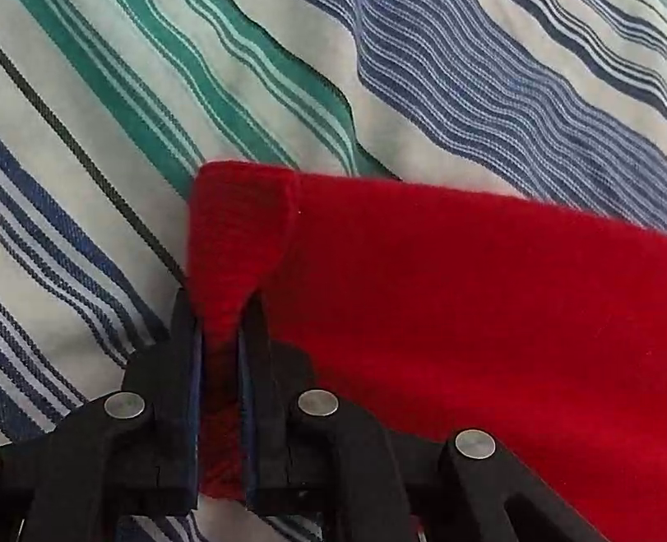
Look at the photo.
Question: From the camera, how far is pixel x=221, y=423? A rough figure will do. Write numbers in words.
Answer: four inches

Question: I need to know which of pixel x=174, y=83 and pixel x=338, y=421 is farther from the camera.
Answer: pixel x=174, y=83

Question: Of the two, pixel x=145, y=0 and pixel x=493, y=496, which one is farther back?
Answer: pixel x=145, y=0

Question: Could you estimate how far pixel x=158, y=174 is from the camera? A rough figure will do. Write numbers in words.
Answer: four inches

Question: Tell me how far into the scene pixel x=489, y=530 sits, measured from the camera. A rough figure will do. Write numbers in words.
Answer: two inches

